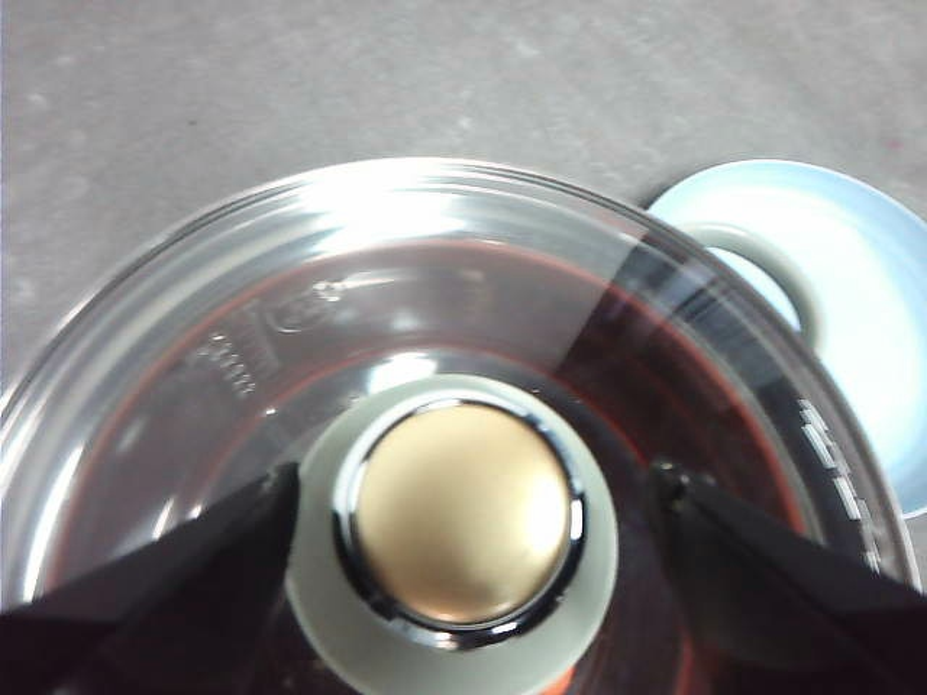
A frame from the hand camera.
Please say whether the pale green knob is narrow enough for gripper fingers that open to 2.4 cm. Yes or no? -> No.
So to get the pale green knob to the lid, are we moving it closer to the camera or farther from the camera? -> Farther.
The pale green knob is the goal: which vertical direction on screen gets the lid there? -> Down.
